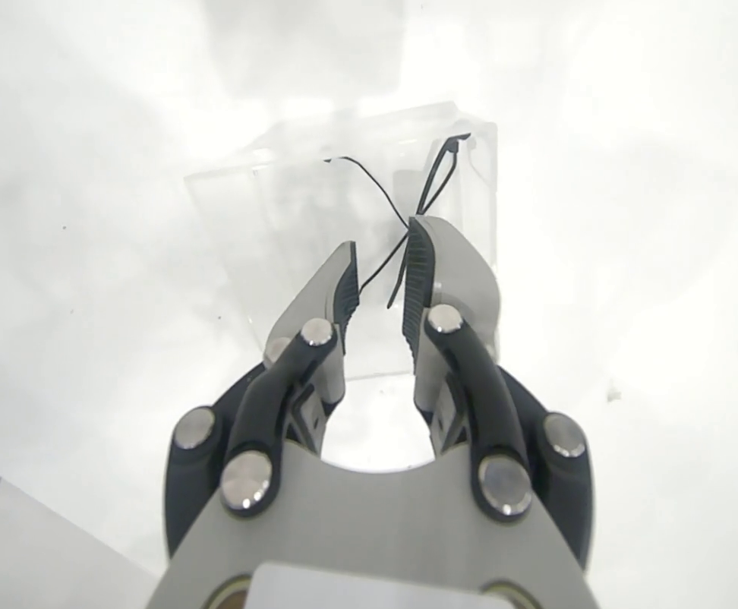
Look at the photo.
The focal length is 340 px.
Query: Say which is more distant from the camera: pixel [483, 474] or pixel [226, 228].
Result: pixel [226, 228]
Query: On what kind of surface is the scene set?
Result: A plain, bright white surface
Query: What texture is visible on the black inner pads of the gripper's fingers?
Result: Ridged, with parallel grooves
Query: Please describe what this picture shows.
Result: A grey and black robotic gripper with two open fingers is positioned over a transparent plastic container and thin black cord-like strands on a white surface.
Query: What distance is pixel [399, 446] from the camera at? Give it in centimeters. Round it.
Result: 24 cm
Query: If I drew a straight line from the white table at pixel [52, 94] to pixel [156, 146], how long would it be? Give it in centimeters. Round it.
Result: 4 cm
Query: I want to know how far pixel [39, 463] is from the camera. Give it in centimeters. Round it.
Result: 26 cm
